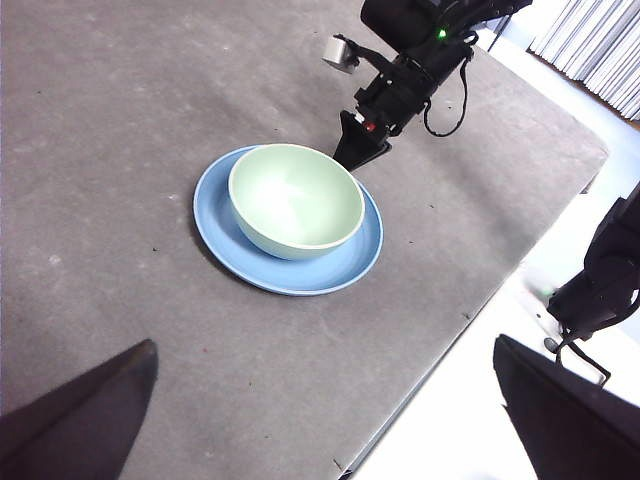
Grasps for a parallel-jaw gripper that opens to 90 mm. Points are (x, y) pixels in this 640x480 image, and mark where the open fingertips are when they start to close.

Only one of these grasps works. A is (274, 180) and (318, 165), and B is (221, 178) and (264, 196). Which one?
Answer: B

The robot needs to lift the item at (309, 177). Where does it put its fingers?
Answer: [[205, 219], [277, 213]]

